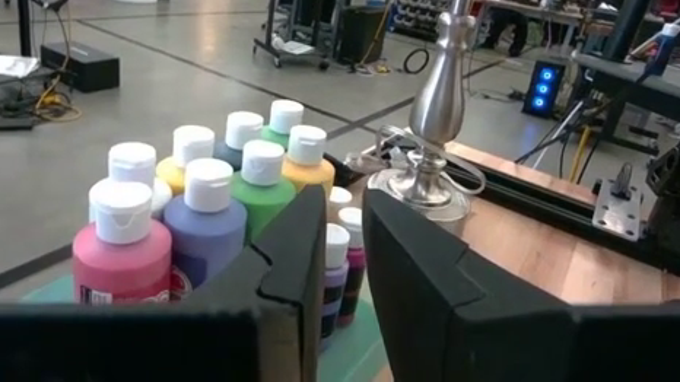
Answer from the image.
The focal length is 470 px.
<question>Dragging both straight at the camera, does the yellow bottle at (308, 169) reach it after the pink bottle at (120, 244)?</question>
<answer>Yes</answer>
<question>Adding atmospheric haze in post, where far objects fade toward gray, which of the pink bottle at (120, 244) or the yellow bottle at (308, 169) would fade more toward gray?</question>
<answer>The yellow bottle</answer>
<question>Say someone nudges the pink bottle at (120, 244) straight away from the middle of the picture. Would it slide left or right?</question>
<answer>Left</answer>
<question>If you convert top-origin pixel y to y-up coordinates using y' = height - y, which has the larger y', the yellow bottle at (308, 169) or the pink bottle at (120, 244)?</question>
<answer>The yellow bottle</answer>
